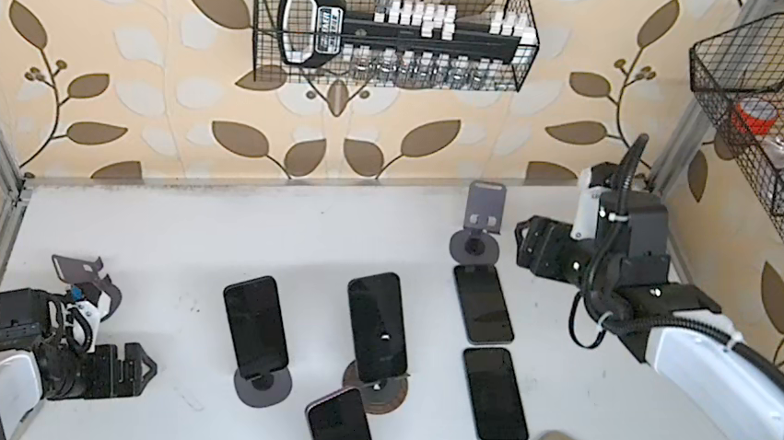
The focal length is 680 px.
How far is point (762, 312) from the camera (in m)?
1.00
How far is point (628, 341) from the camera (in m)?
0.66
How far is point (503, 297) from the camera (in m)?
1.06
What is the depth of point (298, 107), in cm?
114.1
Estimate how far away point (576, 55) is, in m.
1.06
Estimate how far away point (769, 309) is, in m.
0.99
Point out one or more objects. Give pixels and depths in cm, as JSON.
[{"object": "black smartphone", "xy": [485, 306], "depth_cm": 105.8}, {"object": "wooden base phone stand", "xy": [383, 397], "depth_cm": 96.4}, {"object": "black smartphone", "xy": [373, 299], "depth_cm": 88.0}, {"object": "black smartphone", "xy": [261, 329], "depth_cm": 91.1}, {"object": "black smartphone", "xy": [342, 437], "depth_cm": 78.9}]
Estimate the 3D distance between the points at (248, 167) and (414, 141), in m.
0.30
